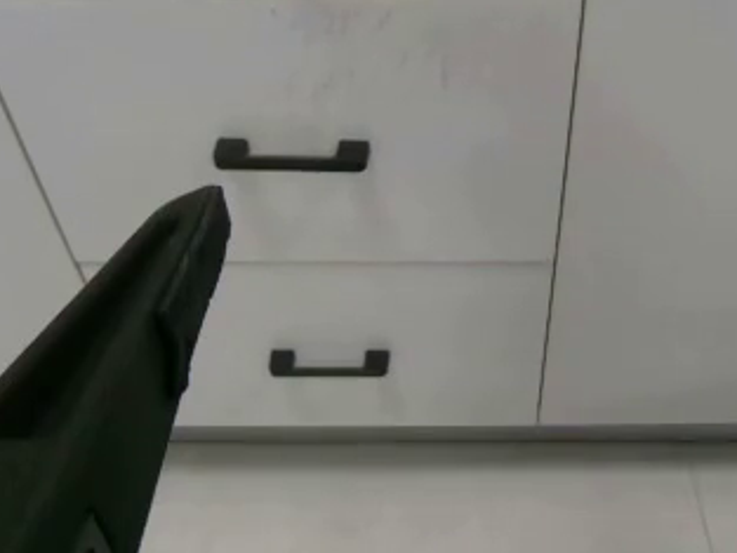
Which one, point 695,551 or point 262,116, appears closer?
point 262,116

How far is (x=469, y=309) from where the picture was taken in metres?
0.616

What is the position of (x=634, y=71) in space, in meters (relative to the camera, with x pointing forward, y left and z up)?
(0.466, -0.168, 0.130)

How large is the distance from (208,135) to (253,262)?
11.1 cm

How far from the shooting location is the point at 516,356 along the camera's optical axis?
0.649 meters

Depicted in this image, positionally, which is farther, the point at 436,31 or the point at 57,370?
the point at 436,31

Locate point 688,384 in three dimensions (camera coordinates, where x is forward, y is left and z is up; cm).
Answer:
(66.3, -28.8, -9.8)

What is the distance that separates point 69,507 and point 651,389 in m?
0.656

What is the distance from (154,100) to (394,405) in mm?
339

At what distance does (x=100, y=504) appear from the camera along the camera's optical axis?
0.089 metres

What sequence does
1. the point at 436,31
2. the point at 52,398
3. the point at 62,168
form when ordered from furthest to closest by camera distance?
the point at 62,168
the point at 436,31
the point at 52,398

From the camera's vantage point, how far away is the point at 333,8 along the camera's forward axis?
0.458 meters

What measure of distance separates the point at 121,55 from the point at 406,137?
0.603 ft

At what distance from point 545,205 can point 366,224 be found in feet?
0.429

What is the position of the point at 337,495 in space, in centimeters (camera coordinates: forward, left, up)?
(78.6, 2.8, -21.9)

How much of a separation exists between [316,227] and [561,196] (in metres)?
0.179

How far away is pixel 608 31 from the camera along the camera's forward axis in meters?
0.450

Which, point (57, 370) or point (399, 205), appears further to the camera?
point (399, 205)

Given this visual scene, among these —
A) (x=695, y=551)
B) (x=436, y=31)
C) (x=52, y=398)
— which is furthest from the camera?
(x=695, y=551)

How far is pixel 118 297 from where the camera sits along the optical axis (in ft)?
0.344

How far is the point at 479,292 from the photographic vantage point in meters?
0.604

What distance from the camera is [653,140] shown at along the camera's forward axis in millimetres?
498

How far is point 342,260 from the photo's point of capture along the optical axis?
1.937 feet
